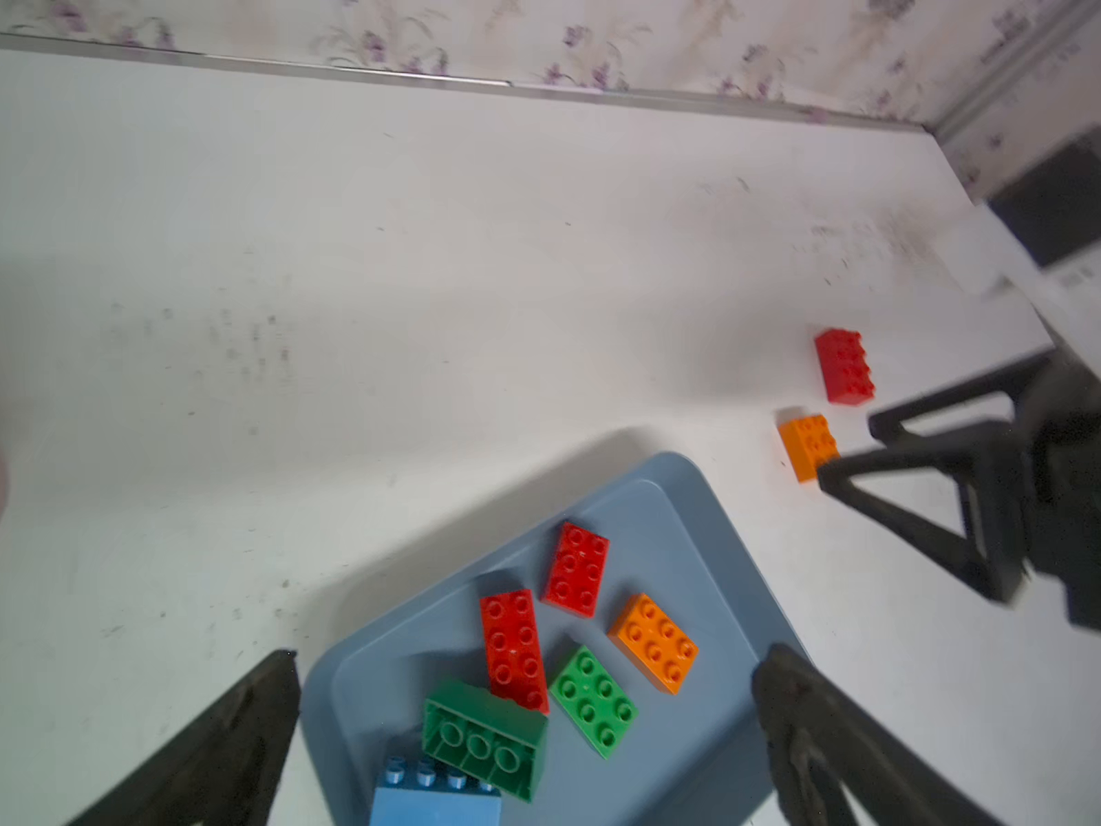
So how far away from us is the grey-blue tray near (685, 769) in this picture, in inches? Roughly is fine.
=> 11 inches
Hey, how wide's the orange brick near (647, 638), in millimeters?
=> 35 millimeters
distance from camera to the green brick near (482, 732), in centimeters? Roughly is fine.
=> 24 centimeters
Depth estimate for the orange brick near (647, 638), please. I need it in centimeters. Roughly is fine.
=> 29 centimeters
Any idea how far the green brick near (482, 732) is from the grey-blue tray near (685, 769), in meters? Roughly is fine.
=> 0.15 meters
